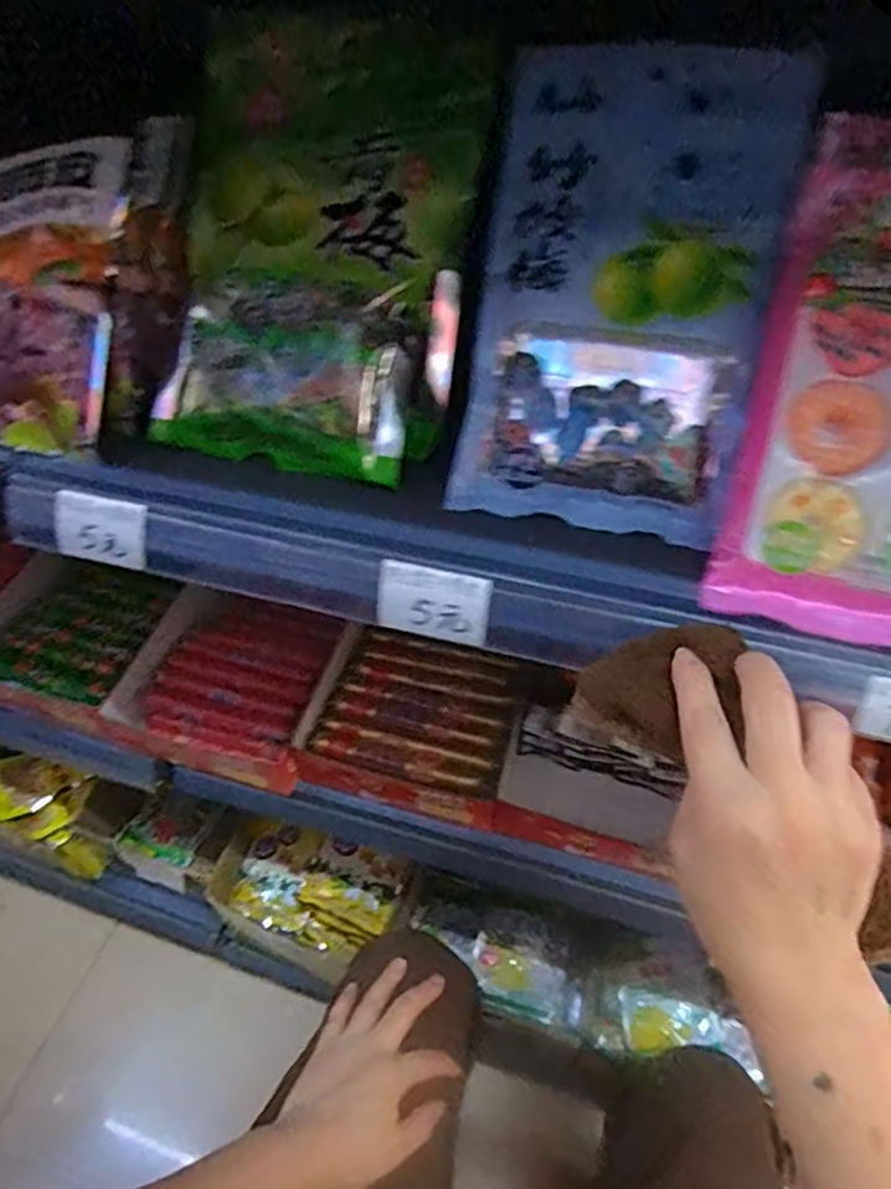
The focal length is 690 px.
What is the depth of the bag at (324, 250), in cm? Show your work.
Edges: (360, 17), (285, 471)
Actual size ~ 28.7 cm
Apparent size = sqrt((360 - 285)**2 + (471 - 17)**2) = 460 px
Distance = focal length * actual size / apparent size = 690 * 28.7 / 460 = 43.0 cm
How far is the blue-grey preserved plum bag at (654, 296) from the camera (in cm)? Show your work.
Edges: (667, 41), (587, 530)
Actual size ~ 28.7 cm
Apparent size = sqrt((667 - 587)**2 + (530 - 41)**2) = 496 px
Distance = focal length * actual size / apparent size = 690 * 28.7 / 496 = 39.9 cm
